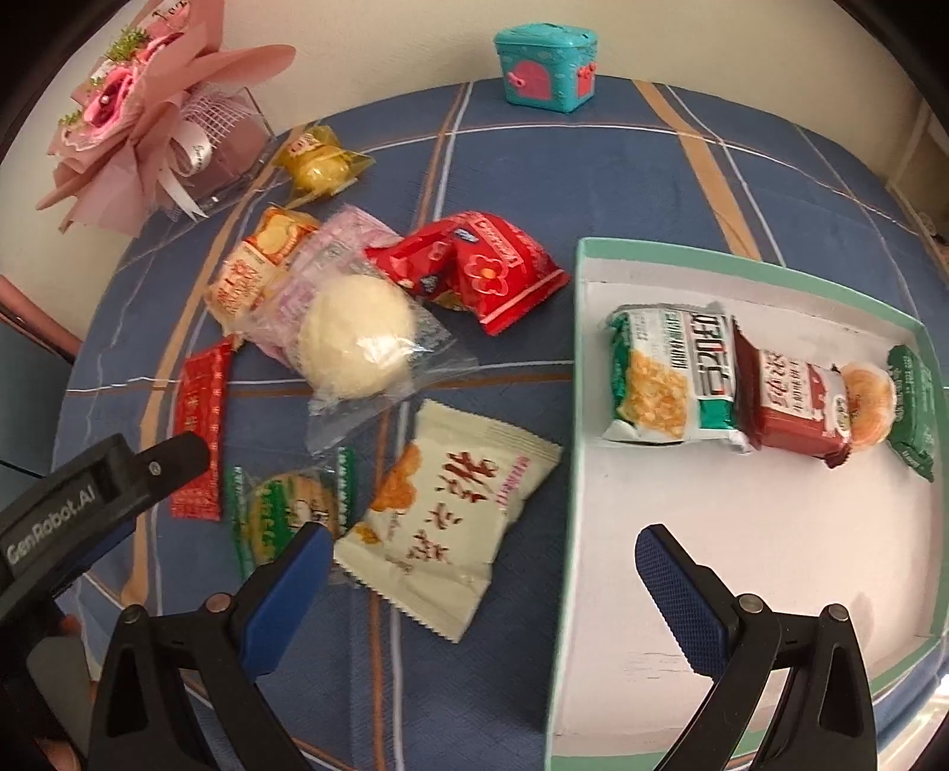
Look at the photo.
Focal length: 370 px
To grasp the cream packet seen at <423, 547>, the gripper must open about 2.0 inches.
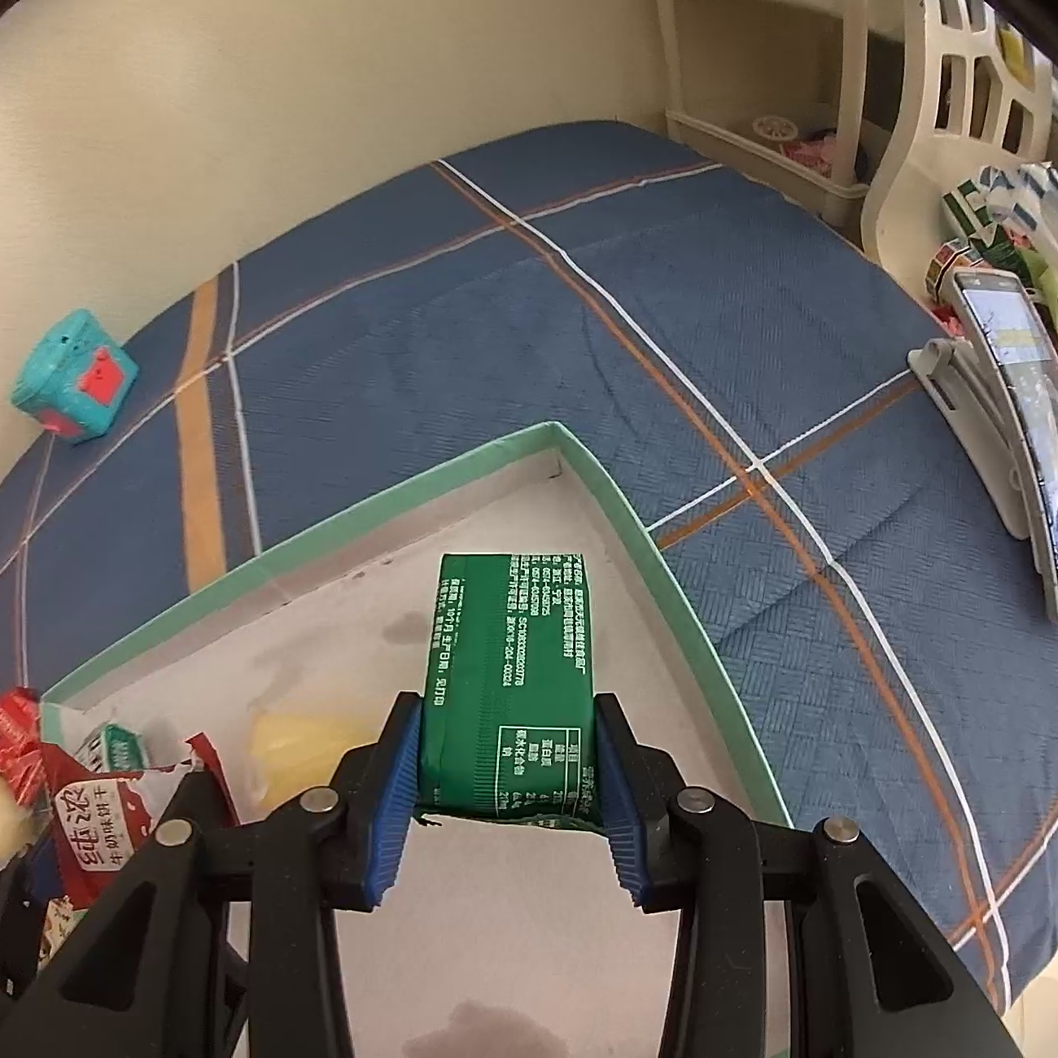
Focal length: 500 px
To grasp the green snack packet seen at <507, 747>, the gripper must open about 1.5 inches.
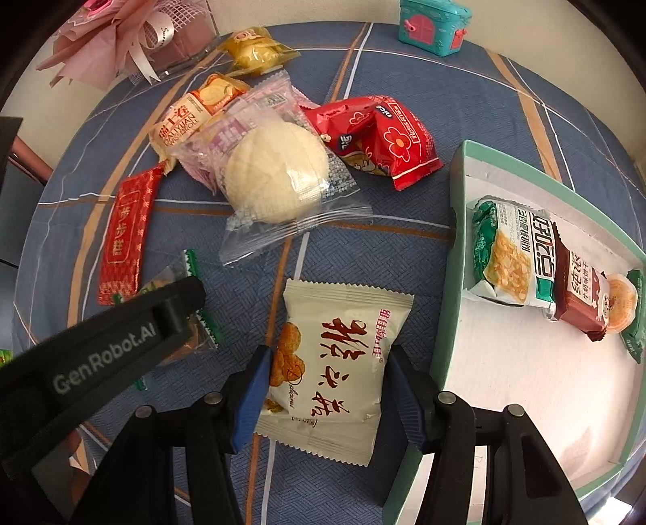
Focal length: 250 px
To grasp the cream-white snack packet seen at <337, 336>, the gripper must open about 2.0 inches.
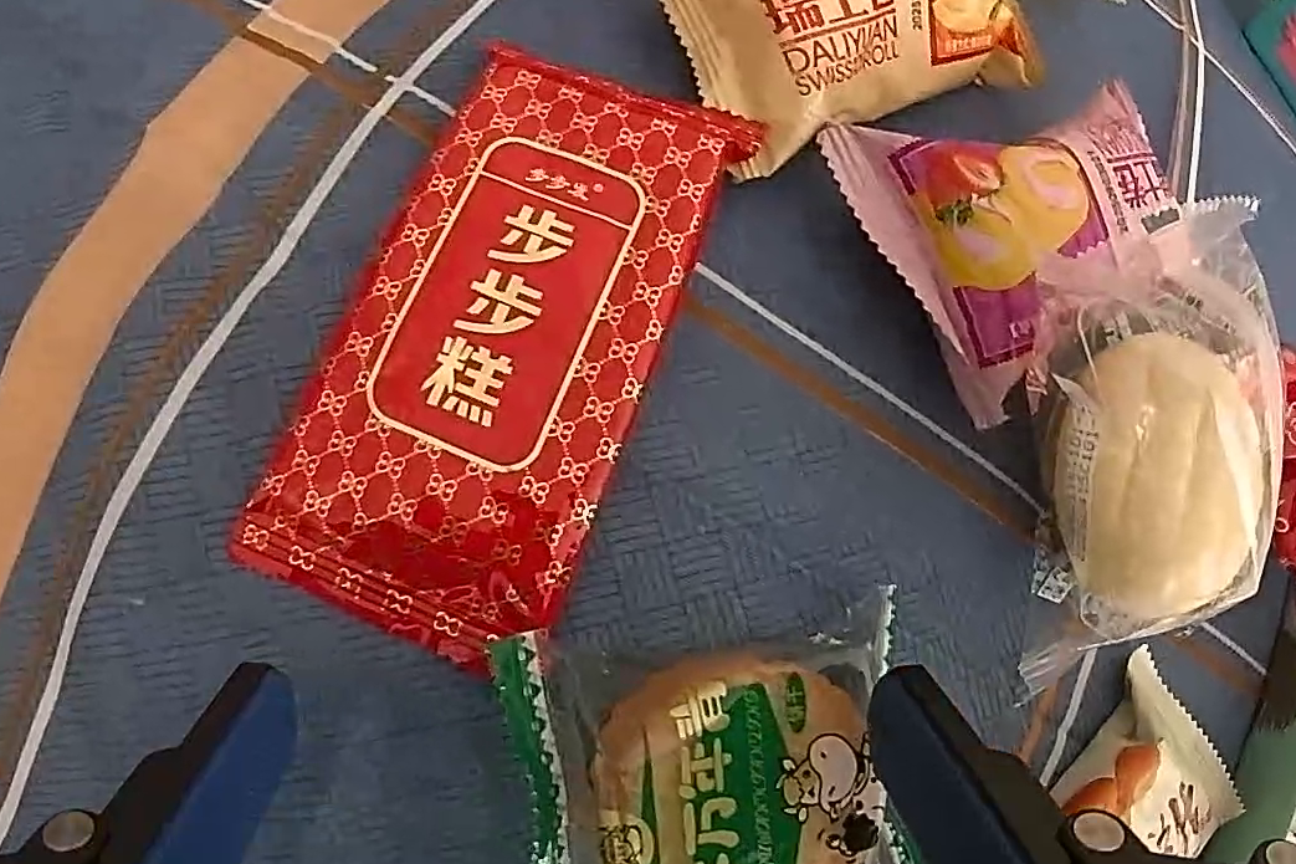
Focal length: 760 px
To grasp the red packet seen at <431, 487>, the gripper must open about 2.1 inches.
